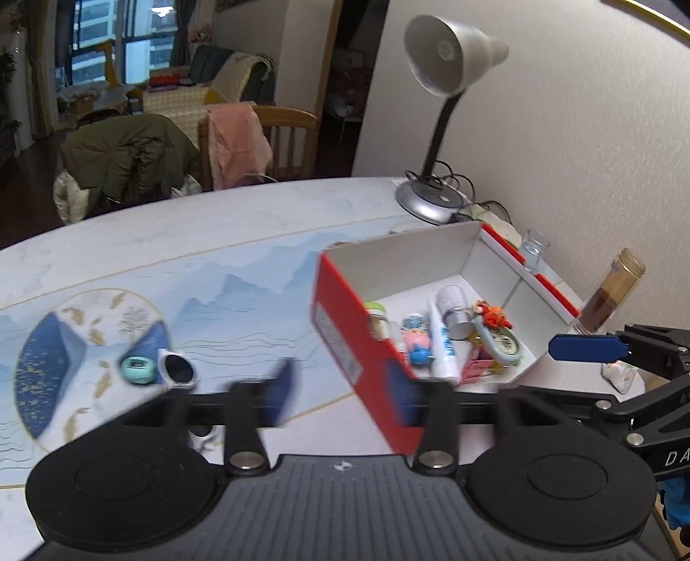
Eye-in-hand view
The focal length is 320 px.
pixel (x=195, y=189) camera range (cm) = 112.7
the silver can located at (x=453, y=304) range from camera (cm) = 42.0
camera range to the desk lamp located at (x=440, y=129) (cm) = 61.6
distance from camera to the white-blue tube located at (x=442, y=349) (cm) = 36.5
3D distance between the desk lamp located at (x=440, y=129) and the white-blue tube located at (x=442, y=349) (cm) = 49.3
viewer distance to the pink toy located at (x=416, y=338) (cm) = 37.8
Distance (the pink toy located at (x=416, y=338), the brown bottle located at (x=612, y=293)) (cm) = 38.6
